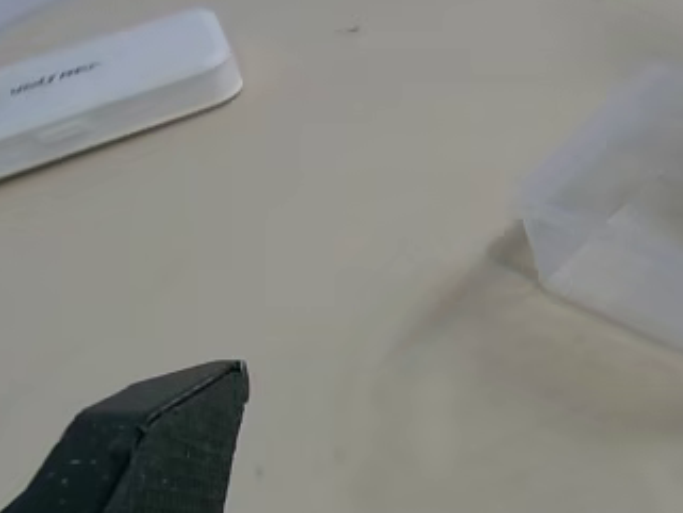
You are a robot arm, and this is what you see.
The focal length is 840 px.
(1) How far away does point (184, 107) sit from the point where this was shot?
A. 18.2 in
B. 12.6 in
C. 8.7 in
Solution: A
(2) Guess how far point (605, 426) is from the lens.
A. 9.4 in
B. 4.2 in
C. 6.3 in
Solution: A
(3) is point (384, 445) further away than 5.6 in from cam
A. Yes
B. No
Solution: A
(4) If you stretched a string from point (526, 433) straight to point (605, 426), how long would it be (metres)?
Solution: 0.024 m
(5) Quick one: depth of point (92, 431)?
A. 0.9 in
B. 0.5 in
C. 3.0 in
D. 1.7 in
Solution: C
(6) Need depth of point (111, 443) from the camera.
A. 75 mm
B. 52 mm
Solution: A
